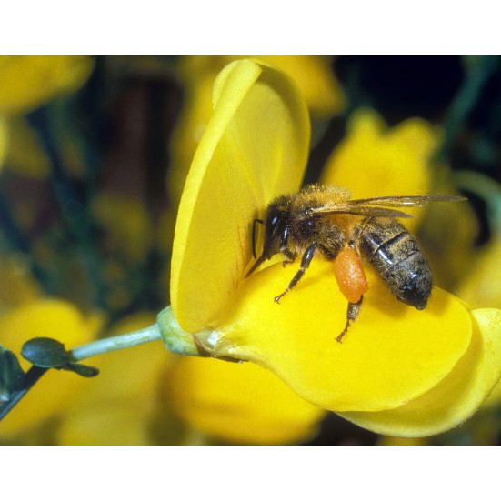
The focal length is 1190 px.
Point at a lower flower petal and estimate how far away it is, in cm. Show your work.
Pixel: (365, 351)
Edges: (201, 338), (461, 355)
Size in pixels = sqrt((461 - 201)^2 + (355 - 338)^2) = 261 px
Actual size: about 1.8 cm
Distance from the camera = focal length * actual size / size in pixels = 1190 * 1.8 / 261 = 8.2 cm
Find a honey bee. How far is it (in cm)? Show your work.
Pixel: (349, 241)
Edges: (255, 219), (427, 263)
Size in pixels = sqrt((427 - 255)^2 + (263 - 219)^2) = 178 px
Actual size: about 1.2 cm
Distance from the camera = focal length * actual size / size in pixels = 1190 * 1.2 / 178 = 8.0 cm
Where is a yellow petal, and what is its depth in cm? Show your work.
Pixel: (235, 185)
Edges: (185, 329), (275, 69)
Size in pixels = sqrt((275 - 185)^2 + (329 - 69)^2) = 275 px
Actual size: about 1.9 cm
Distance from the camera = focal length * actual size / size in pixels = 1190 * 1.9 / 275 = 8.2 cm
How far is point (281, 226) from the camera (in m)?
0.084
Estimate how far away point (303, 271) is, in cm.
8.4
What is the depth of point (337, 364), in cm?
8.1
